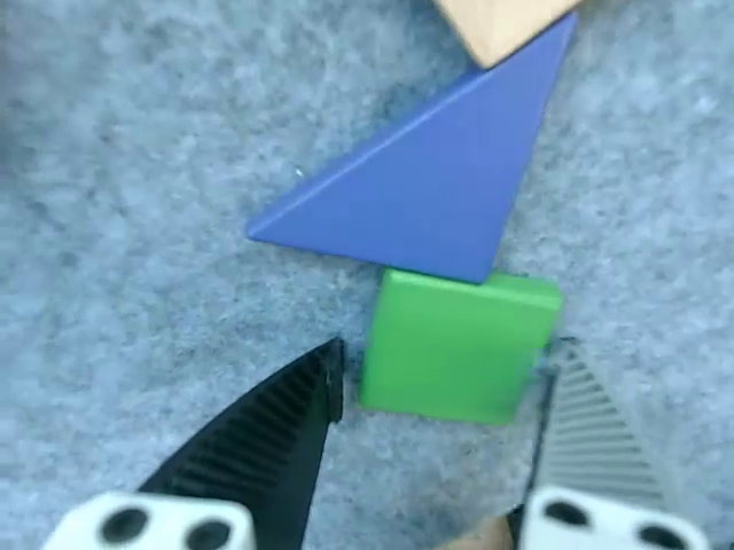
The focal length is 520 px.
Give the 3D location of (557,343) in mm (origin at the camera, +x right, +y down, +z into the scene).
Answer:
(41, 15, 113)

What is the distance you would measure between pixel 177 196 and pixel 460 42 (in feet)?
0.192

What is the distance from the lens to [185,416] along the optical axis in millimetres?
127

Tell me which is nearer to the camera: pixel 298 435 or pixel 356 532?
pixel 298 435

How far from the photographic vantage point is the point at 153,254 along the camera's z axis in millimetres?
105

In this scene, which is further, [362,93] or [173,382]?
[173,382]

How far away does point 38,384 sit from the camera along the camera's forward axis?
12.1 centimetres

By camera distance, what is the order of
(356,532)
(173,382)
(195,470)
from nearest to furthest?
(195,470) < (173,382) < (356,532)

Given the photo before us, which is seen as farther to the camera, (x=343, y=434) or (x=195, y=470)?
(x=343, y=434)

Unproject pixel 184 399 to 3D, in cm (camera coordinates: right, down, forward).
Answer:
(-4.4, 3.0, 12.4)

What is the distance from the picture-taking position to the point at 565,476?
0.081 metres

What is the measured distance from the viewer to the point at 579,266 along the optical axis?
108mm

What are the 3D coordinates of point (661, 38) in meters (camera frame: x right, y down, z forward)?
(0.049, -0.040, 0.088)

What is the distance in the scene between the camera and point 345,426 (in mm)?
128

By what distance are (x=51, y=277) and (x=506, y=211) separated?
0.302 feet

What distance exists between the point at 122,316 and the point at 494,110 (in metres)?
0.087

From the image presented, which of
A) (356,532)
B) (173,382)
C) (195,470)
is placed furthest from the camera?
(356,532)

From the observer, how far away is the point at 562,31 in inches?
3.13

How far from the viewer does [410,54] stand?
3.48 inches

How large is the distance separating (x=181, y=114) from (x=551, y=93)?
0.065 m

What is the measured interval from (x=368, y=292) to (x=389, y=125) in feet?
0.117

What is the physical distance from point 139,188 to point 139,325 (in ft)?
0.106

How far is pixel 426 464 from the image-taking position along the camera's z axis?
135 mm
